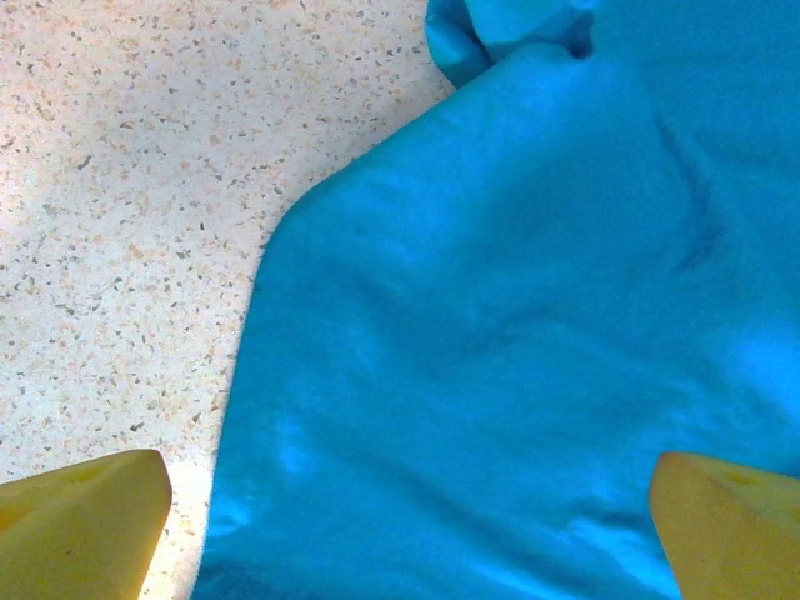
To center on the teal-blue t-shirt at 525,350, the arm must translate right.
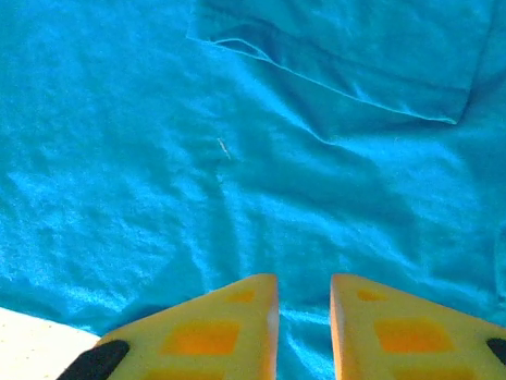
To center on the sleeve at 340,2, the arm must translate right.
